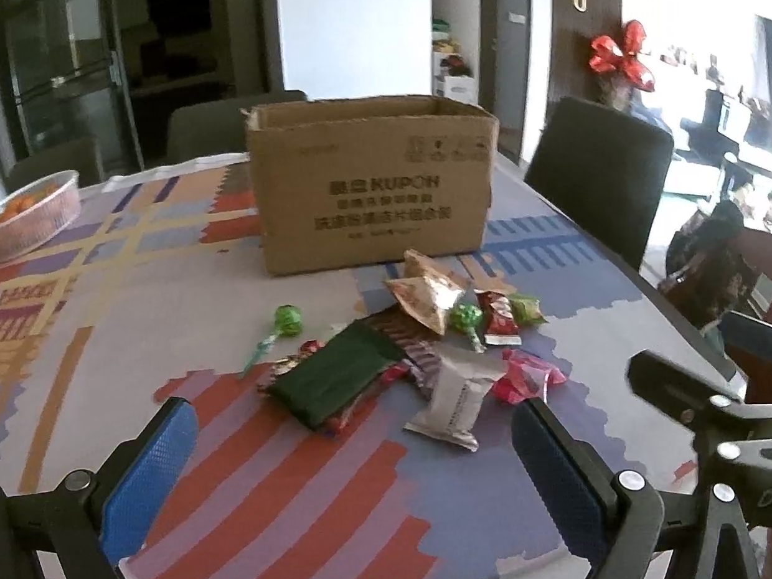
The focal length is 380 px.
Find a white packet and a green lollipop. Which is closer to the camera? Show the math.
White packet: at (467, 375), depth ≈ 22.3 cm
Green lollipop: at (467, 315), depth ≈ 29.6 cm
Compare the depths: 22.3 < 29.6
Closer: white packet
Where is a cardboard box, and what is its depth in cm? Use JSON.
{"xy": [360, 181], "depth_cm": 32.9}
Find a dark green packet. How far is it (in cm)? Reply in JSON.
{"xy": [329, 380], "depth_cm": 24.4}
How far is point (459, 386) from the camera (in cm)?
22.2
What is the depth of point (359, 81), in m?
1.371
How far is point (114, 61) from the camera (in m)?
1.193
